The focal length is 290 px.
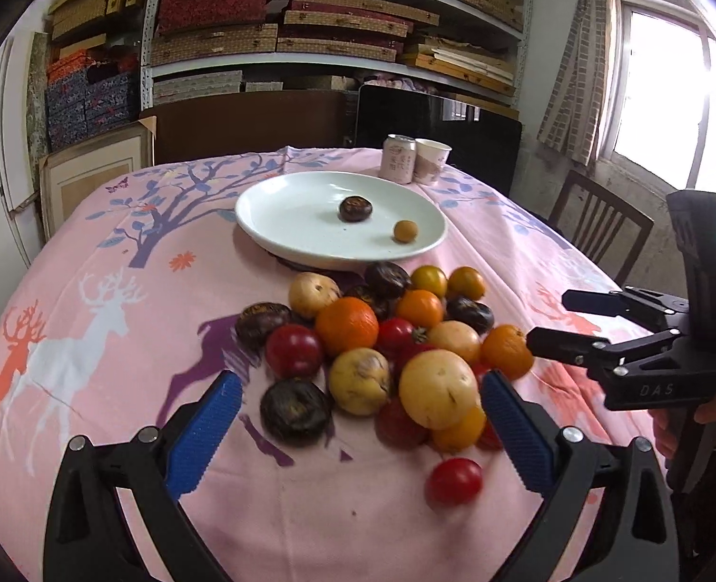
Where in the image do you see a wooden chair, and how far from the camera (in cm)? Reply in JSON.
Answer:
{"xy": [598, 226], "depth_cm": 69.4}

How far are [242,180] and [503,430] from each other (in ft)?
1.737

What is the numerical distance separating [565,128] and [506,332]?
1.509m

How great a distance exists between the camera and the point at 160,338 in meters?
0.196

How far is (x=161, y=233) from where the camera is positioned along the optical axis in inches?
12.37

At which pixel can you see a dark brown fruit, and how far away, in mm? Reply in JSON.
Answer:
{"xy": [356, 210], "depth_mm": 356}

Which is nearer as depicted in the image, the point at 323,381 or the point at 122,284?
the point at 323,381

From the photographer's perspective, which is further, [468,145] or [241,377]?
[468,145]

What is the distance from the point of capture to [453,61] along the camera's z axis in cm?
103.0

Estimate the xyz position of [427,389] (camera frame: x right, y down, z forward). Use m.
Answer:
(0.034, 0.047, 0.132)

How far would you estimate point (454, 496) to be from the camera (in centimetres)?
12.1

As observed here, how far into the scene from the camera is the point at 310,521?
4.67 inches

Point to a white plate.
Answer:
[270, 236]

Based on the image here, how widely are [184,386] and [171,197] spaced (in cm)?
36.6

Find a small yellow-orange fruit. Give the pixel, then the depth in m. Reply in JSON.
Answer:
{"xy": [406, 231], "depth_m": 0.327}

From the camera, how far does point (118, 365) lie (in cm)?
16.6

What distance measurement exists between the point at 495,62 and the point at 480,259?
1.559 metres

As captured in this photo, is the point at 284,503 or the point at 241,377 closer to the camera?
the point at 284,503

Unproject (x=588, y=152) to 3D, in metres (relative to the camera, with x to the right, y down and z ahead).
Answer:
(1.075, -0.647, 0.932)

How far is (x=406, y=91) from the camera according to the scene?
3.388 feet

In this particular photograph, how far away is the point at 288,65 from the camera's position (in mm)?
1013
